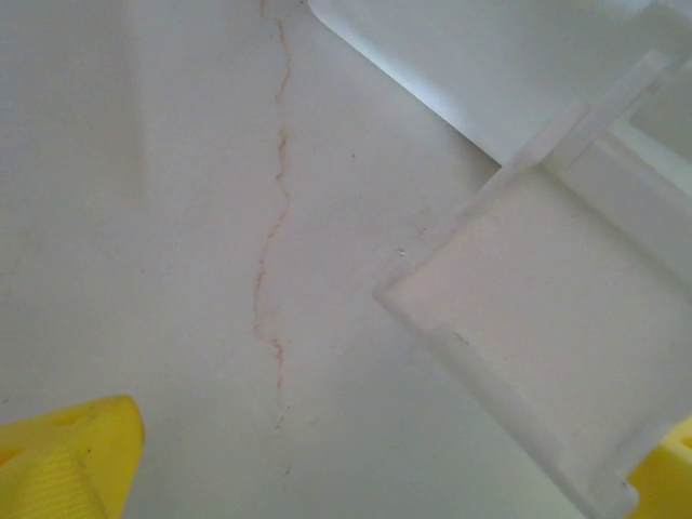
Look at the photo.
1. Is the spot at pixel (107, 437) further away from the camera than the case at (541, 324)?
no
2. What's the z-distance of the thin reddish crack at (280, 214) from the camera?
126 millimeters
3. What's the distance between the case at (541, 324) and the thin reddish crack at (280, 214)?
78 millimeters
4. Need depth of the spot at pixel (418, 91) from the camera.
129 millimeters
5. which one is more distant the spot at pixel (251, 475) or the spot at pixel (266, 121)
the spot at pixel (266, 121)
